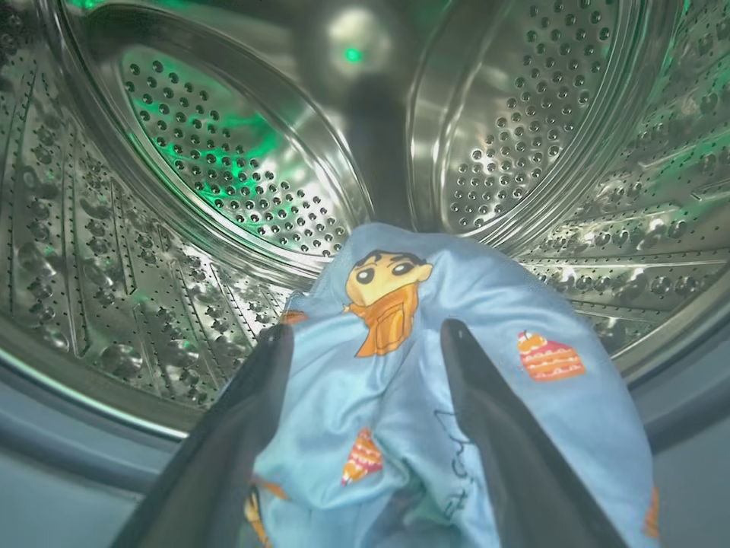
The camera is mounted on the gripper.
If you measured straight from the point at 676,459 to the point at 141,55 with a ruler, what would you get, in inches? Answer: Somewhere around 18.2 inches.
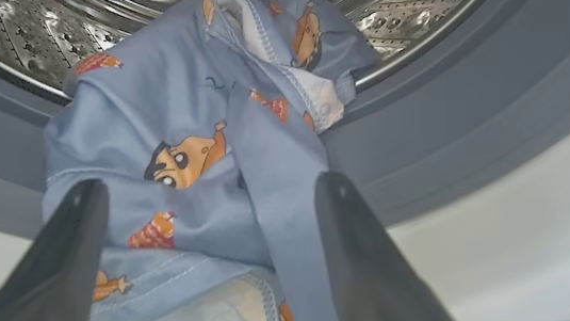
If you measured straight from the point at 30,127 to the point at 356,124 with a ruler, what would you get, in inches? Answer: Somewhere around 5.5 inches.
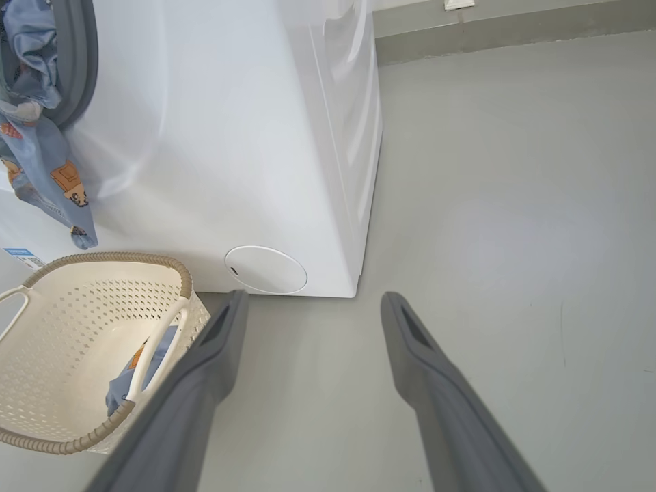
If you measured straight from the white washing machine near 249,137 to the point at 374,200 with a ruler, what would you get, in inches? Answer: Somewhere around 13.9 inches.
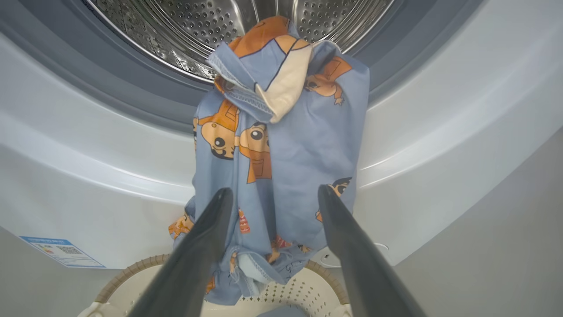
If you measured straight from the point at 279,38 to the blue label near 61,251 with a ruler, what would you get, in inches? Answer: Somewhere around 16.5 inches.
